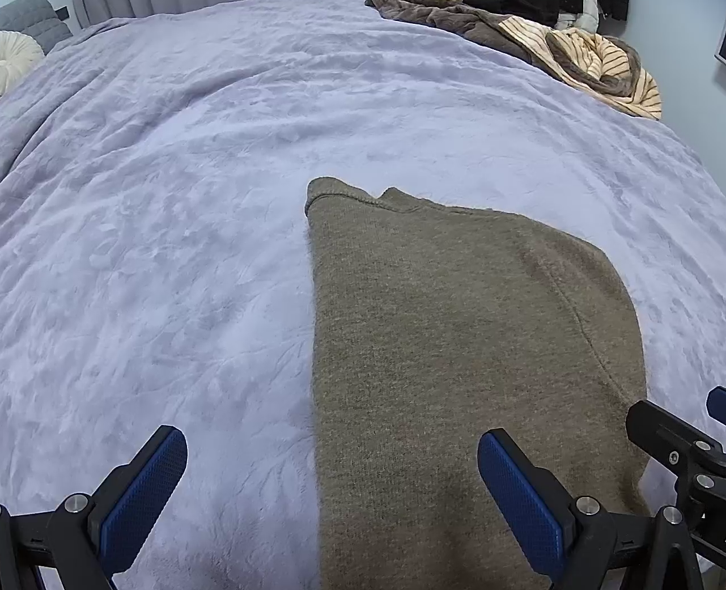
depth of the surface at (502, 310)
Give it in centimeters. Use a full sentence. -> The distance from the camera to the surface at (502, 310) is 19.5 cm.
In terms of depth, which comes first from the camera: the surface at (288, 574) or the surface at (503, 275)? Use a full sentence. -> Comparing the surface at (288, 574) with the surface at (503, 275), the nearer to the camera is the surface at (288, 574).
What distance is the surface at (118, 433) from the camera at, in centimeters? Use a full sentence. -> In camera coordinates, the surface at (118, 433) has a depth of 17.5 cm.
I'd like to know which is nearer the camera: the surface at (175, 367) or the surface at (372, 59). Use a full sentence. -> Comparing the surface at (175, 367) and the surface at (372, 59), the smaller distance from the camera belongs to the surface at (175, 367).
Camera-to-surface at (204, 152) range, in centimeters? Use a full sentence. -> The surface at (204, 152) sits 34.2 cm from the camera.
Measure the straight-line distance from the surface at (372, 59) to the surface at (175, 367). Give it in centimeters. Use a full sentence. -> A straight line from the surface at (372, 59) to the surface at (175, 367) would be 51.7 cm long.
How far apart are the surface at (288, 574) and the surface at (118, 433) in real space, point to point, in centimeters? Use a full sentence. -> A straight line from the surface at (288, 574) to the surface at (118, 433) would be 14.2 cm long.
